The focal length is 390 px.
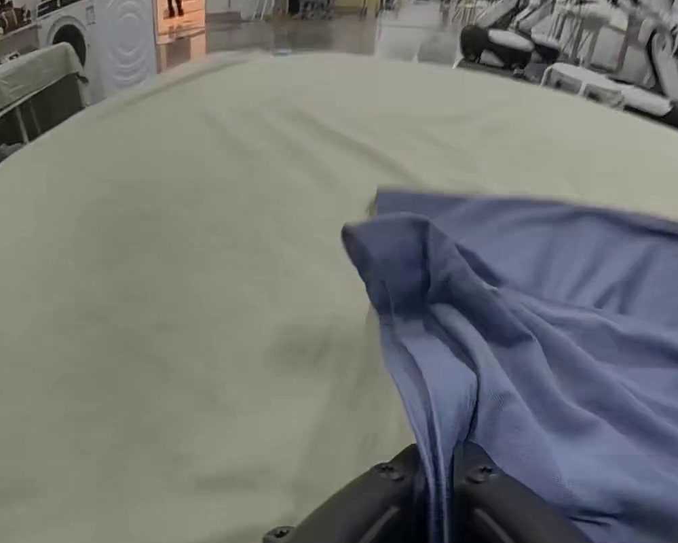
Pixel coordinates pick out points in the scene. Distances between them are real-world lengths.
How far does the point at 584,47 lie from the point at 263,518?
4720 millimetres

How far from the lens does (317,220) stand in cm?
31.2

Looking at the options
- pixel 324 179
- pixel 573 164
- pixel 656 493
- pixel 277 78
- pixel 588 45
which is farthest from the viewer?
pixel 588 45

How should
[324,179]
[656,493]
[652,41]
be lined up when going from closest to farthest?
[656,493] < [324,179] < [652,41]

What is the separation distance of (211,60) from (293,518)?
3.358ft

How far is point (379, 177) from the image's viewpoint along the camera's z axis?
0.368 m

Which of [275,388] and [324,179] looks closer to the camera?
[275,388]

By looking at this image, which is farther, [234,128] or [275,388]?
[234,128]

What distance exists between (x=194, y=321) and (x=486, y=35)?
3.834 m

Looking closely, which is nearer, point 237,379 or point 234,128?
point 237,379

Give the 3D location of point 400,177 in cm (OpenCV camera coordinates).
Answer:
(5.8, -9.2, 36.6)

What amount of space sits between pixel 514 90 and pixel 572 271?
668 mm

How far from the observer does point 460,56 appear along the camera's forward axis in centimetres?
361.5

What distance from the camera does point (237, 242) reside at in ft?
0.964

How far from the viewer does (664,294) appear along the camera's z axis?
203 millimetres

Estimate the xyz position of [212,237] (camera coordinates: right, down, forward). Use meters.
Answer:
(-0.101, -0.026, 0.300)

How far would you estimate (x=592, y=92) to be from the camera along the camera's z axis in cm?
113.7

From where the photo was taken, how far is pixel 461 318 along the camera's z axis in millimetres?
176

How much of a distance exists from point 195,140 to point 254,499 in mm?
421

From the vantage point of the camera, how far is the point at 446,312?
0.598 feet

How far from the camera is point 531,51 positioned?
9.934ft

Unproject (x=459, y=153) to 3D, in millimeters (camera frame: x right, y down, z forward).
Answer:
(135, -138, 418)

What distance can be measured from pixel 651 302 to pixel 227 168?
39.7cm
